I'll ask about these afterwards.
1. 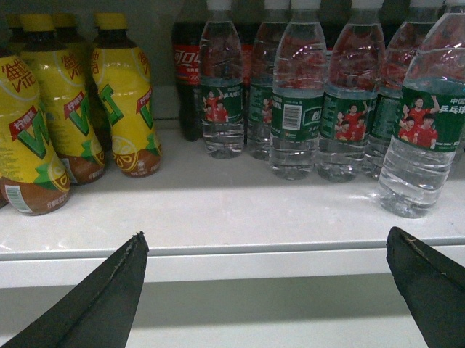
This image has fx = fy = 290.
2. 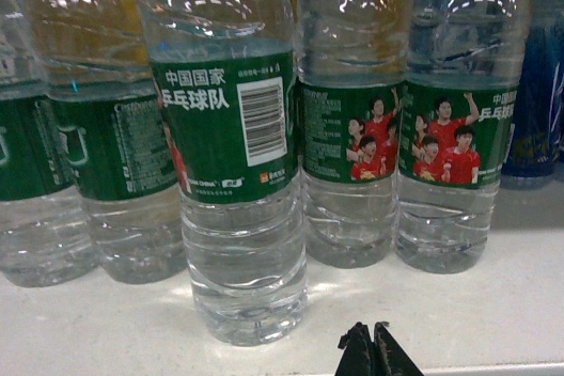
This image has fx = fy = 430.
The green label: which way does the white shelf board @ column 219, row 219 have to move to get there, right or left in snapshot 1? right
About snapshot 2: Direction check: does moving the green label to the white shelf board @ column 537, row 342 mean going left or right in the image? right
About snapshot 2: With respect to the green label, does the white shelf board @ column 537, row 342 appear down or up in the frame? down
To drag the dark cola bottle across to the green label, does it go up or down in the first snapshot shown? down
